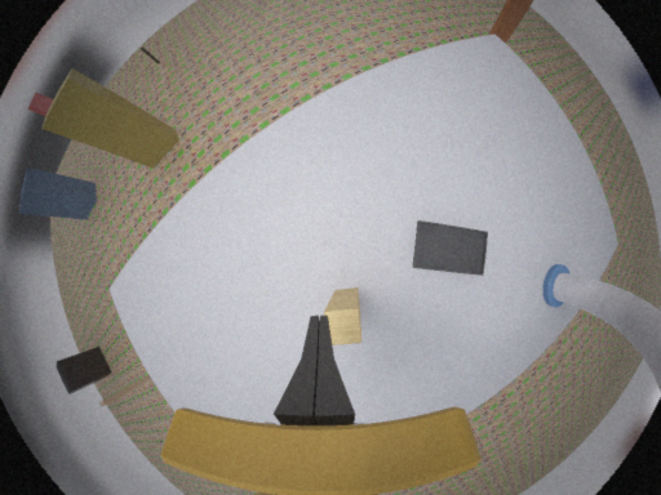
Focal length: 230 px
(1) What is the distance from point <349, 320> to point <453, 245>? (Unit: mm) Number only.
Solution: 225
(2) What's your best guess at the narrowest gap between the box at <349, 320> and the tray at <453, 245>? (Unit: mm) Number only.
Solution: 93
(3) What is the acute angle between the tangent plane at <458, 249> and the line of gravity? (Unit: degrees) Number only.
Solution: 90
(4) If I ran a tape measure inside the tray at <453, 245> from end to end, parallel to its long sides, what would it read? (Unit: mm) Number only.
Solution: 126
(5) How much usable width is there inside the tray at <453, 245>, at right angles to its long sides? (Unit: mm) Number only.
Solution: 70
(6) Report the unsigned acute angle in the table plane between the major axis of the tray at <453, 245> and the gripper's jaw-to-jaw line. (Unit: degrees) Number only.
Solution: 10
